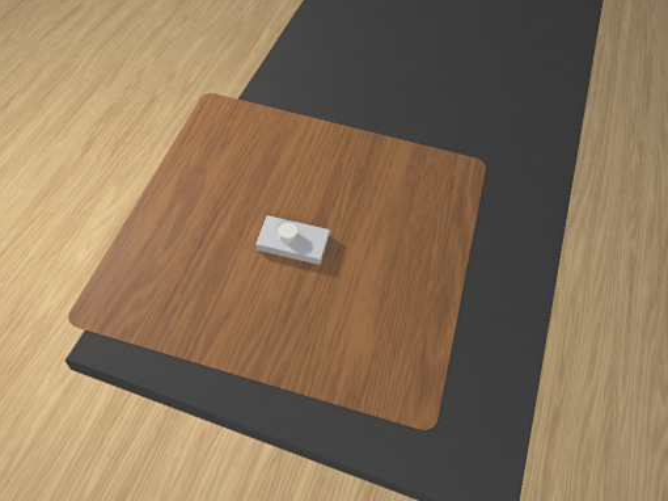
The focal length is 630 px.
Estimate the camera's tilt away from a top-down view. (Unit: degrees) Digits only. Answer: 35
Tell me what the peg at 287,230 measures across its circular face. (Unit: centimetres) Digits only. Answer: 2.5
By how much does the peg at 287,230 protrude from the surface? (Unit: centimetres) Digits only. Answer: 1.2
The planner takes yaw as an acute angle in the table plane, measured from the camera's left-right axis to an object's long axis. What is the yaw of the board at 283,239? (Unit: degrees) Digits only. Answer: 13
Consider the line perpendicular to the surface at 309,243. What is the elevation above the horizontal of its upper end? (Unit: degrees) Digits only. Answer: 90
